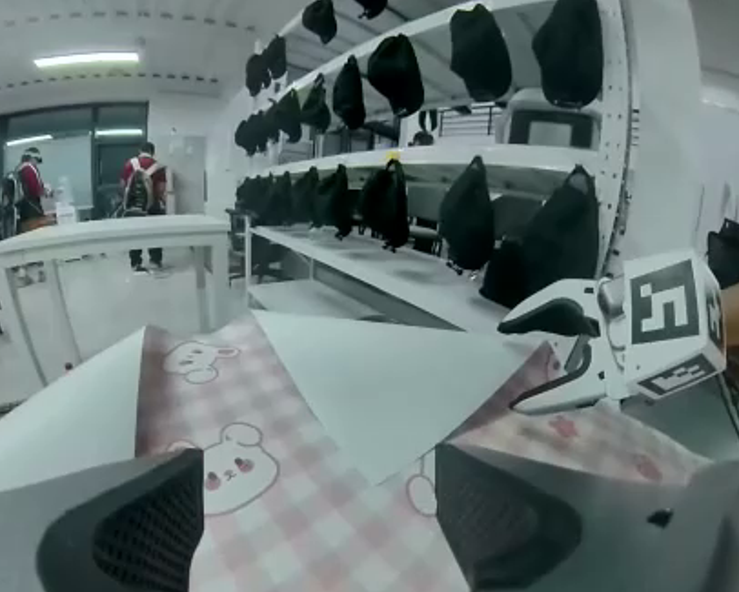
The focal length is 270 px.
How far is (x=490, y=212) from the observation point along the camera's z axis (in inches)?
22.91

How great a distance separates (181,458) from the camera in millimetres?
60

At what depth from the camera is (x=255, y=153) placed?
1592 mm

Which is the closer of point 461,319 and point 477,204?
point 477,204

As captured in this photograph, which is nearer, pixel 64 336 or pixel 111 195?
pixel 64 336

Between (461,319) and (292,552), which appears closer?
(292,552)

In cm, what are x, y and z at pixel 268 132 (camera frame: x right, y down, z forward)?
(-52.3, -91.9, 133.1)

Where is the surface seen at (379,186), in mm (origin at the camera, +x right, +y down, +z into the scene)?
(34, -313, 770)

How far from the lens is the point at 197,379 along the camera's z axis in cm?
24.4

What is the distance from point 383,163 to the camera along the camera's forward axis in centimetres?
82.8

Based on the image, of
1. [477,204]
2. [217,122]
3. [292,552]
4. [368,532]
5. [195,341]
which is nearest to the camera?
[292,552]

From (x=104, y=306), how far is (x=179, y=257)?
5.554ft

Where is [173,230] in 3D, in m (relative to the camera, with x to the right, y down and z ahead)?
(-0.608, -0.222, 0.722)

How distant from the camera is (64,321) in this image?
2.655 feet

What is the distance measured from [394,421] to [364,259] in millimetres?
899

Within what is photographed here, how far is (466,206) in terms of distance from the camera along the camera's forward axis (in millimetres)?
580

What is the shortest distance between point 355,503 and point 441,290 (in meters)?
0.755

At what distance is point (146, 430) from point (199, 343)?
0.491 ft

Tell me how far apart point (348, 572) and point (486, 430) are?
18.9 cm

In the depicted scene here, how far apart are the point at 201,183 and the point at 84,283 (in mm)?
2281

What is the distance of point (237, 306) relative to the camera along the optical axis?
194.9 centimetres

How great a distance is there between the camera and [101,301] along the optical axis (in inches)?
64.58

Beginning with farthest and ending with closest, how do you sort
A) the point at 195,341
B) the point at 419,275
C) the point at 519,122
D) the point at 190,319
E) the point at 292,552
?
the point at 190,319
the point at 419,275
the point at 519,122
the point at 195,341
the point at 292,552
